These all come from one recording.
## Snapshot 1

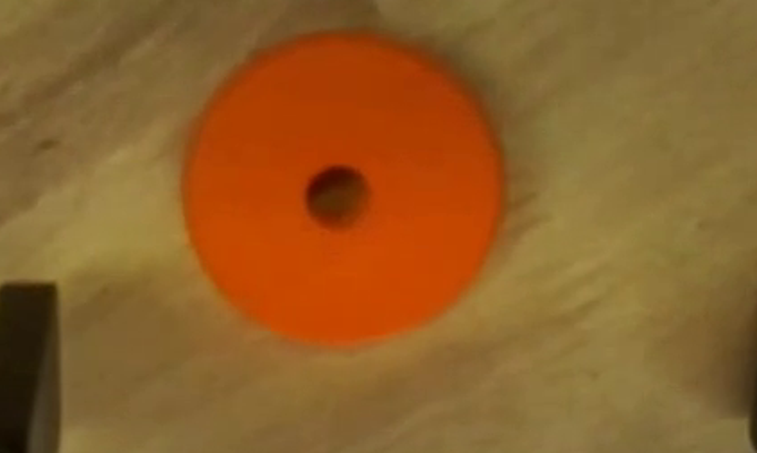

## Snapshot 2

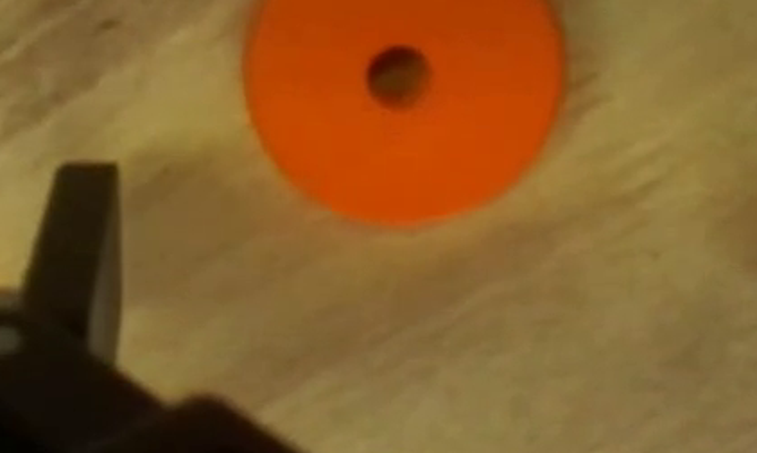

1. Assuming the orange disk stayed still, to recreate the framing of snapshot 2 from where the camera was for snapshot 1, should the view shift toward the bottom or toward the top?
toward the bottom
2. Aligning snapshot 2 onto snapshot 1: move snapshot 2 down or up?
down
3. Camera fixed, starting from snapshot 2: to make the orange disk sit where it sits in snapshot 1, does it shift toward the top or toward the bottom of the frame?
toward the bottom
